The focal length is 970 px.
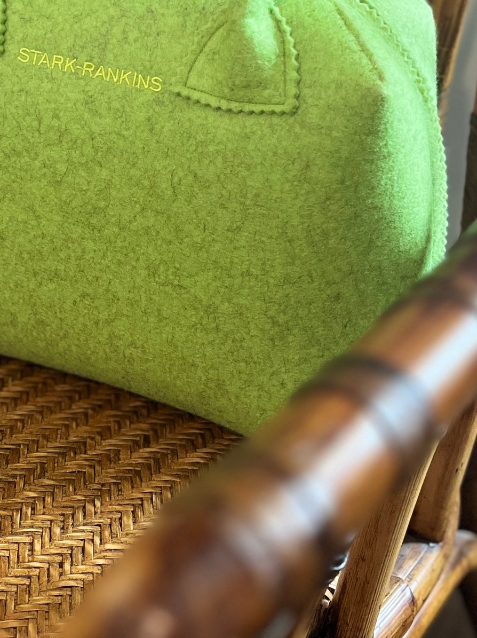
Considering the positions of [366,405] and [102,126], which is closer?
[366,405]

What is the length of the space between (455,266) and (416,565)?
0.32 m

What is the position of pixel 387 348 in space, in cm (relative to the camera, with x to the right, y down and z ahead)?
(4, 1, 26)

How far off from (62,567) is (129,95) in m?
0.23

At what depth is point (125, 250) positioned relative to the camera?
0.51 metres

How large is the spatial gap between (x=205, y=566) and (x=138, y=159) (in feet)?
0.98

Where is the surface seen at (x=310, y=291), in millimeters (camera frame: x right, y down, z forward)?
(36, -15, 487)

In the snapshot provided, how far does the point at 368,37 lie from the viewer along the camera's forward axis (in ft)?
1.44

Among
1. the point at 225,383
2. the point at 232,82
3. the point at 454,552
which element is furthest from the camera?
the point at 454,552

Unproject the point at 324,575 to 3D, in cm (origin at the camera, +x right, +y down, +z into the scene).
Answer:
(2, 7, 27)

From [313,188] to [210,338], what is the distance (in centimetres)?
11

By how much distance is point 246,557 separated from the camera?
8.7 inches

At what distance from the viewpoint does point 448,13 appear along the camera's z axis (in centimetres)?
61

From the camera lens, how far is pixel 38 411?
569 mm

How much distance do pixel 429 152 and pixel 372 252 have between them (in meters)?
0.06

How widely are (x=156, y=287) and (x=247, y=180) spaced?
88 mm

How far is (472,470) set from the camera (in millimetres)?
700

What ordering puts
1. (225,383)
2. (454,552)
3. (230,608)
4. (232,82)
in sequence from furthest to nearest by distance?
(454,552)
(225,383)
(232,82)
(230,608)

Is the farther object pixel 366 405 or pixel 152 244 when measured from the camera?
pixel 152 244

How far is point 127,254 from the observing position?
0.52 m

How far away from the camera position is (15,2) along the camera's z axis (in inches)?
19.5

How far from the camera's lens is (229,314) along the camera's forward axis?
51 cm

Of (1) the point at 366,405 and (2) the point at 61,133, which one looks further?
(2) the point at 61,133
